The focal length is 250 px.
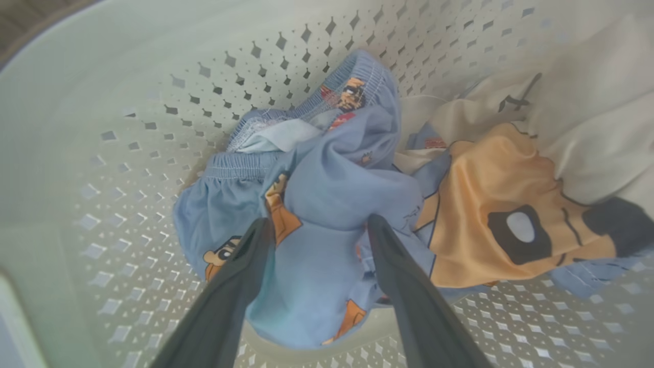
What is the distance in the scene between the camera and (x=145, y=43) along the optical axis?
0.08 metres

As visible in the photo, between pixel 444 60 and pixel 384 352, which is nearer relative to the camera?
pixel 444 60

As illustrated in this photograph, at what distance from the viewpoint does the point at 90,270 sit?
0.346ft

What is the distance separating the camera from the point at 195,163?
141mm

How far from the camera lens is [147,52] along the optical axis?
0.282 ft

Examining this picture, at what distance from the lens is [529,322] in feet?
0.55

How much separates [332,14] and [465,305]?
0.771 feet

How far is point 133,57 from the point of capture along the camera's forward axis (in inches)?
3.35

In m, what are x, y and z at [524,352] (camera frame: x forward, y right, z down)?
(0.159, 0.130, 0.115)

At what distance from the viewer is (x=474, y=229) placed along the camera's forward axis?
0.13m

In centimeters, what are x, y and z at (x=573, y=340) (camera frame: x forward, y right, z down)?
(14.5, 15.1, 10.0)

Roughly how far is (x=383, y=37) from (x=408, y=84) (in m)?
0.04

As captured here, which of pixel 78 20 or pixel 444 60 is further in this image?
pixel 444 60

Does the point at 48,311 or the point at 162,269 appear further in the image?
the point at 162,269

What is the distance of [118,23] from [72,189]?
65 mm

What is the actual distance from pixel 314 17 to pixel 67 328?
152 mm

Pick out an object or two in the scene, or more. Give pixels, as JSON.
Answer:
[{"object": "basket", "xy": [127, 101]}]

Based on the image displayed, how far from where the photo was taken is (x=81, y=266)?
10.2cm
